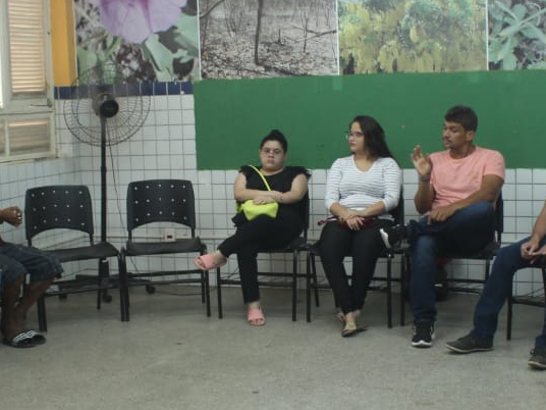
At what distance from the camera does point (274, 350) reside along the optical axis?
17.8 feet

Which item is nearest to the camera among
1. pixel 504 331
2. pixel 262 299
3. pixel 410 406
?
pixel 410 406

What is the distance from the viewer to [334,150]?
690 centimetres

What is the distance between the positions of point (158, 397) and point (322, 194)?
2.61 m

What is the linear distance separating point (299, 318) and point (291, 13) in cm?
205

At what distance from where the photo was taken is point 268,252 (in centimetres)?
651

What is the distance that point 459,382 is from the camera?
4735 mm

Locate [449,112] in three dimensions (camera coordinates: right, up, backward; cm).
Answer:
(100, 52, -598)

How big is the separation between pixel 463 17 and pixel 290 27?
1135 mm

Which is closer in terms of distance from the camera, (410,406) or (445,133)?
(410,406)

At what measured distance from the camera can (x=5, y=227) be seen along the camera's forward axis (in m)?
6.82

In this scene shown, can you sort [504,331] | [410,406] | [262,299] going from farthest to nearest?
[262,299] → [504,331] → [410,406]

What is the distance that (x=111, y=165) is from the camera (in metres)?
7.43

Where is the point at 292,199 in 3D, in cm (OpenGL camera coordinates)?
(12, 3, -619)

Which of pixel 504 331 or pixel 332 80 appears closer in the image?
pixel 504 331

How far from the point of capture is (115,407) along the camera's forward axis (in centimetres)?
450

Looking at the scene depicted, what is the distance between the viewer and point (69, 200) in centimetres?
657

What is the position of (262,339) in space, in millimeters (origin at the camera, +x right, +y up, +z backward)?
(-58, -725, -5672)

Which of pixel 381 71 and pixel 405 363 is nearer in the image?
pixel 405 363

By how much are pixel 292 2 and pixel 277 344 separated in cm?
245

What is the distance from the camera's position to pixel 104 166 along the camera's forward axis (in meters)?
6.97

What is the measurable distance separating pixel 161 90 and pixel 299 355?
8.69 feet

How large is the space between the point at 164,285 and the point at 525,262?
278cm
